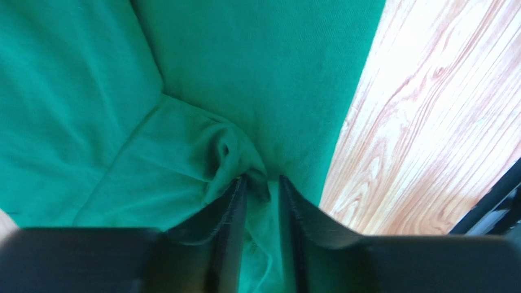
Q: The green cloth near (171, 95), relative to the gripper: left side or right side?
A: left
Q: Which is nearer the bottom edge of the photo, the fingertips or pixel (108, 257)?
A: pixel (108, 257)
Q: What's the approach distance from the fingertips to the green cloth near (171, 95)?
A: ~0.019 meters
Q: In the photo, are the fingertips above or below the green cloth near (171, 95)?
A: below
